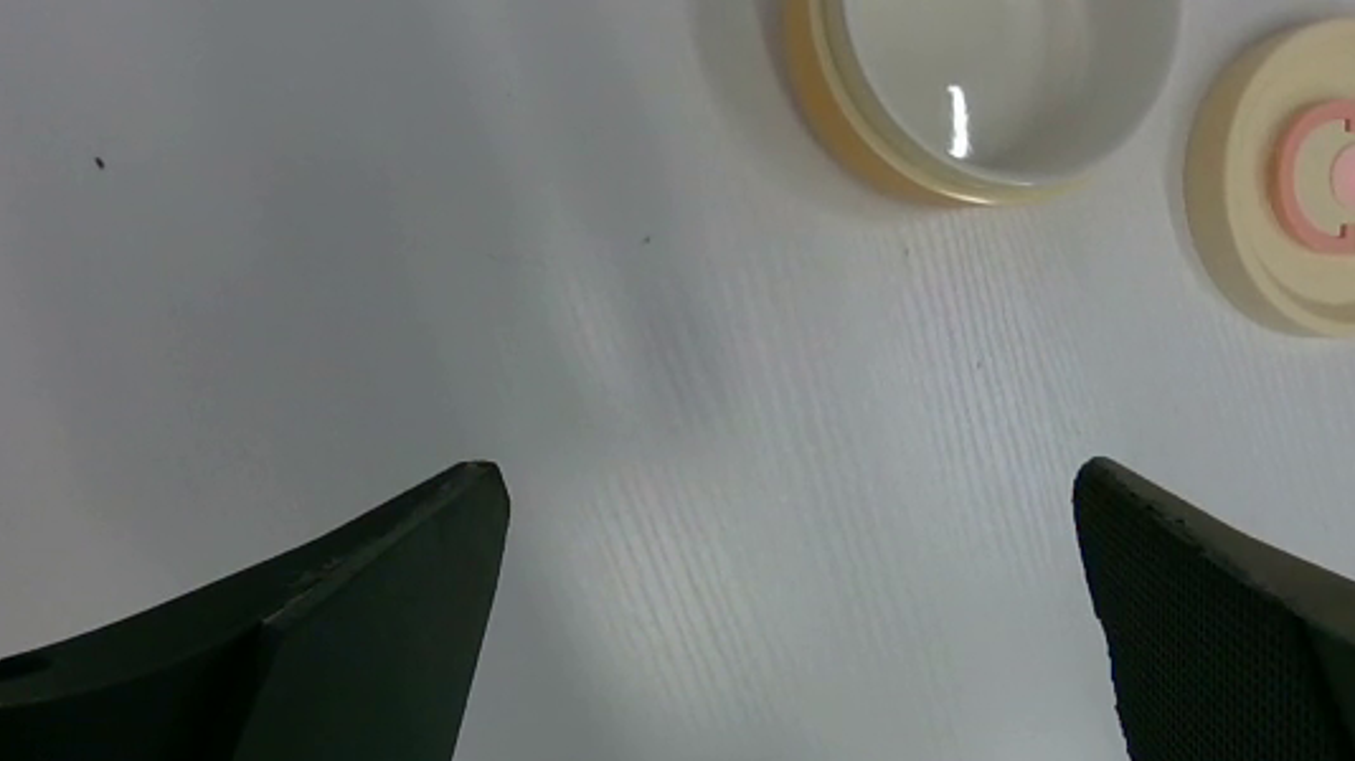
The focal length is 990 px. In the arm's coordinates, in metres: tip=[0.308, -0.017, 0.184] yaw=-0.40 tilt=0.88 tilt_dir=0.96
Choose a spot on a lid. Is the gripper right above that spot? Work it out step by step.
Lid: at (1333, 168)
Spot straight below the gripper: (658, 415)
Gap right in the picture ≈ 0.239 m
Gap up in the picture ≈ 0.084 m
Picture right, in the arm's axes = (cos(yaw), sin(yaw)) = (cos(-0.40), sin(-0.40)) = (0.921, -0.389)
Picture up, in the arm's axes = (-sin(yaw), cos(yaw)) = (0.389, 0.921)
Move = gap right * picture right + gap up * picture up = 0.239 * (0.921, -0.389) + 0.084 * (0.389, 0.921) = (0.253, -0.016) m
New position = tip + move = (0.308, -0.017) + (0.253, -0.016) = (0.561, -0.033) m
Length of the move = sqrt(0.253^2 + (-0.016)^2) = 0.254 m
Lined up (within 0.02 m)? 0.254 >= 0.02, so no
